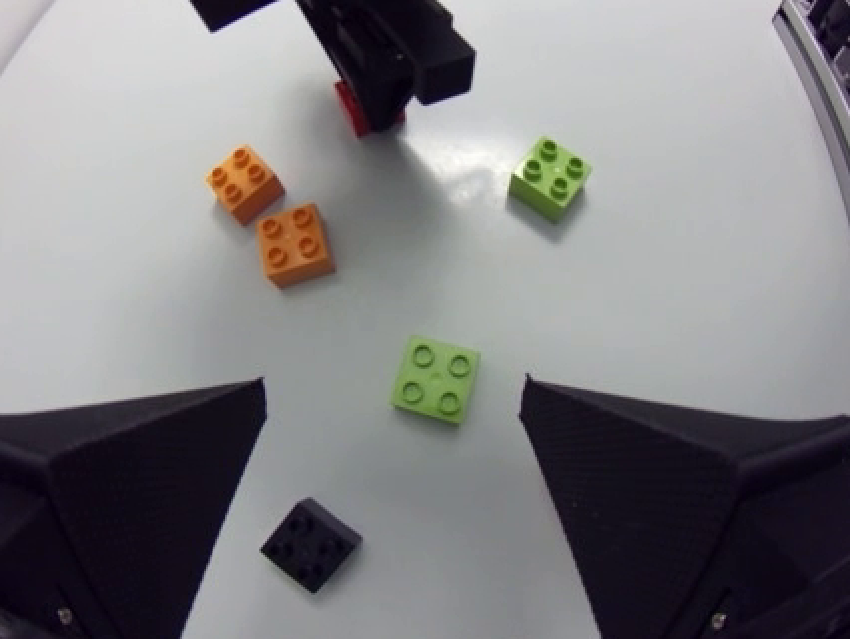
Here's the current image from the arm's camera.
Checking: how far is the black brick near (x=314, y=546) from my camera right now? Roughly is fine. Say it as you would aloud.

Sixteen centimetres

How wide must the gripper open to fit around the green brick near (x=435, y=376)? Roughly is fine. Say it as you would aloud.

Three centimetres

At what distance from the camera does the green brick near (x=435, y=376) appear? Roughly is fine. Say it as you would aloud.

Eighteen centimetres

